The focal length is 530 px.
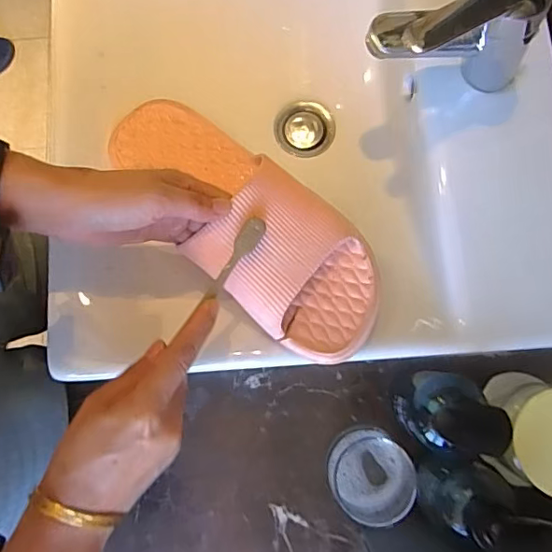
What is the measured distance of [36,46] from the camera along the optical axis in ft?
4.146

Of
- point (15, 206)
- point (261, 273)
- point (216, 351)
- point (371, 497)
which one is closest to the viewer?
point (15, 206)

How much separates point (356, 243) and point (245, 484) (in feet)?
0.893

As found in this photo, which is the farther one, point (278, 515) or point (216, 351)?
point (278, 515)

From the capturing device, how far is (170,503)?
52.2 centimetres

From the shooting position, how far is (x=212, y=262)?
14.62 inches

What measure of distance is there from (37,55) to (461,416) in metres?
1.314

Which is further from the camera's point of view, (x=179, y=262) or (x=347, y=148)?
(x=347, y=148)

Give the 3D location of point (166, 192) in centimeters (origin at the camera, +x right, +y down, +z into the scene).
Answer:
(-6.8, -5.2, 32.5)

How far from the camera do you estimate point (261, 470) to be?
529mm

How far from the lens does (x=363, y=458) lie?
50.7 centimetres

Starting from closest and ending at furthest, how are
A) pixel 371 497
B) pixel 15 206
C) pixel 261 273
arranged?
pixel 15 206 → pixel 261 273 → pixel 371 497

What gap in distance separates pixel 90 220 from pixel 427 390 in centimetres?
30.1

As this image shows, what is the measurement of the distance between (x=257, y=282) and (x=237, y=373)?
0.646 feet

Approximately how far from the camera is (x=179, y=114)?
1.448 ft

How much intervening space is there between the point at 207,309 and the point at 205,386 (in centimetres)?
21.8

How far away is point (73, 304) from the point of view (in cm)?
41.0

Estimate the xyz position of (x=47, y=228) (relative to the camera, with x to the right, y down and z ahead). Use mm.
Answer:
(-140, -30, 320)

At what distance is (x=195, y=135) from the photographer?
17.22 inches

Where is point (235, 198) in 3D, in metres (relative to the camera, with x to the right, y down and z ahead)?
(-0.027, -0.053, 0.352)

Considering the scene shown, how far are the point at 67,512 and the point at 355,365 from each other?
311 millimetres

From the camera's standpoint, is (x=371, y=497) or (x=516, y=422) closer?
(x=516, y=422)

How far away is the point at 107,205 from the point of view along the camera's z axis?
315 millimetres
